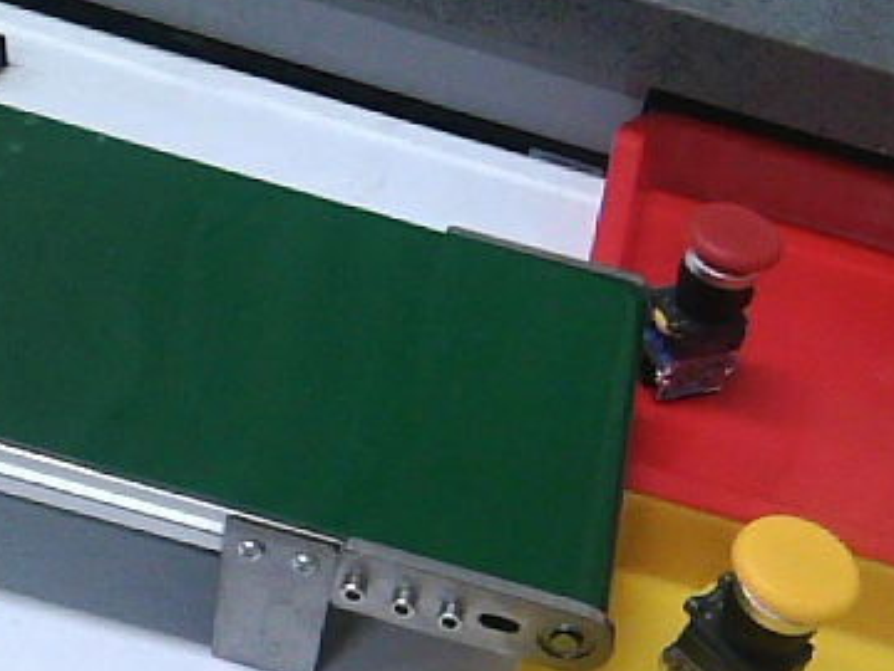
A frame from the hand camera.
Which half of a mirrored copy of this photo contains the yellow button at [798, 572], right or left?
left

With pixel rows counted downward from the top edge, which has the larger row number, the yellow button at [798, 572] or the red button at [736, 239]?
the yellow button

